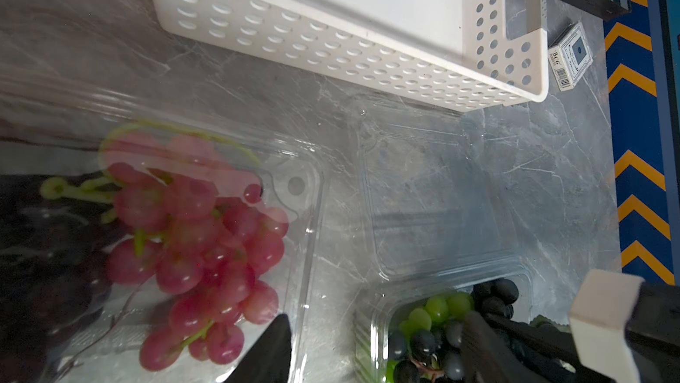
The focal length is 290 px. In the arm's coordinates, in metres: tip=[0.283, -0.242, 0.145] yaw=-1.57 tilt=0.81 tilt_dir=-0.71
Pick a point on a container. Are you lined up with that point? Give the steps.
Container: pixel (44, 121)
Spot straight below the gripper: (273, 262)
Offset right in the picture ≈ -0.113 m
Offset up in the picture ≈ 0.077 m
Picture right, in the arm's axes = (cos(yaw), sin(yaw)) = (cos(-1.57), sin(-1.57)) = (0.001, -1.000)
Picture up, in the arm's axes = (-sin(yaw), cos(yaw)) = (1.000, 0.001)
Move = offset right · picture right + offset up · picture up = -0.113 · (0.001, -1.000) + 0.077 · (1.000, 0.001) = (0.077, 0.113) m
Target = tip + move = (0.283, -0.242) + (0.077, 0.113) = (0.360, -0.129) m
Length of the move = √(0.077² + 0.113²) = 0.137 m
Lined up (within 0.02 m)? 0.137 ≥ 0.02, so no
